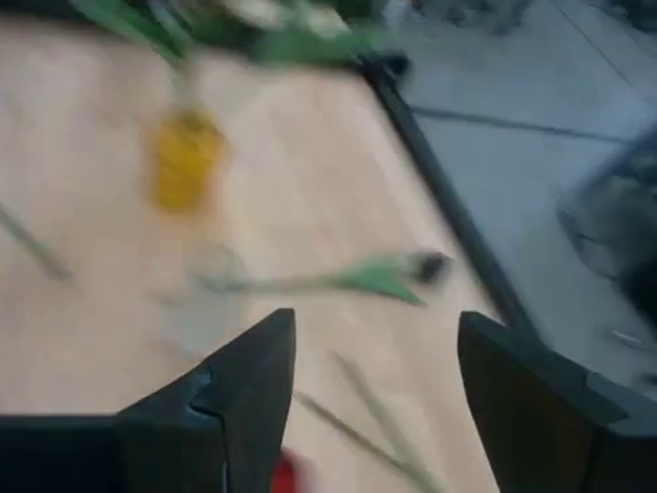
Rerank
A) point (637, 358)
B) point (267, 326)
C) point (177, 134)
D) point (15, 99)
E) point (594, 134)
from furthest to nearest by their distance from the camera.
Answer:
point (594, 134) > point (637, 358) > point (15, 99) > point (177, 134) > point (267, 326)

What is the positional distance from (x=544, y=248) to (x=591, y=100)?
7.337 ft

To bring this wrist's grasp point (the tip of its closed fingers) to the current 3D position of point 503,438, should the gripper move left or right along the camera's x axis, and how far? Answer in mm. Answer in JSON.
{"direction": "right", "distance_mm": 20}

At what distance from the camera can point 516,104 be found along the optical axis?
120.91 inches

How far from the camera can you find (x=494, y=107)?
2926 mm

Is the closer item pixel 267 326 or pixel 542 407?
pixel 542 407

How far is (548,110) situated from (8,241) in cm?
357.4

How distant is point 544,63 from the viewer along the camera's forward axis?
3.785 metres

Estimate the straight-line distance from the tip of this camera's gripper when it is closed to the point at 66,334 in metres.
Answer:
0.325

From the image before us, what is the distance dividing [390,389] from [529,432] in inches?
14.58

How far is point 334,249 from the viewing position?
504 mm

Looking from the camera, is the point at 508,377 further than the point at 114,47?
No

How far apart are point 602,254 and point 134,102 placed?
2.534 meters

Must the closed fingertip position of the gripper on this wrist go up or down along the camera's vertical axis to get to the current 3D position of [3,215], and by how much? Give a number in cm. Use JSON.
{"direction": "up", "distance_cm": 4.5}

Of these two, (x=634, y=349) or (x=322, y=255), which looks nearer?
(x=322, y=255)

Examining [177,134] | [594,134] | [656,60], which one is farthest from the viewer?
[656,60]

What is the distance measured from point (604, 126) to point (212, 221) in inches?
153.63

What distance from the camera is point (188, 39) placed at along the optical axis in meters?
0.324

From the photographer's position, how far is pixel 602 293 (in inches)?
85.49

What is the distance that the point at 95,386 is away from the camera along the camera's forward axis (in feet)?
1.091

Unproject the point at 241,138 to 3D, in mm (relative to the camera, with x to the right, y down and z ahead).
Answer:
(-107, -133, 550)

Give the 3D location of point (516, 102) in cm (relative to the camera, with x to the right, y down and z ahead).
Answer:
(133.8, -102.5, 310.2)

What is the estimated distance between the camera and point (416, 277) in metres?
0.519

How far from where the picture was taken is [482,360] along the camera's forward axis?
3.50 inches

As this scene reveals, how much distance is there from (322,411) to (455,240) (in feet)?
1.022

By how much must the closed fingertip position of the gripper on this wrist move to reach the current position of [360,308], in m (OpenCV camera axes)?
(0.021, 0.047, 0.359)

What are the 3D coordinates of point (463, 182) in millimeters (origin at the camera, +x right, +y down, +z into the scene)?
(698, -328, 2271)
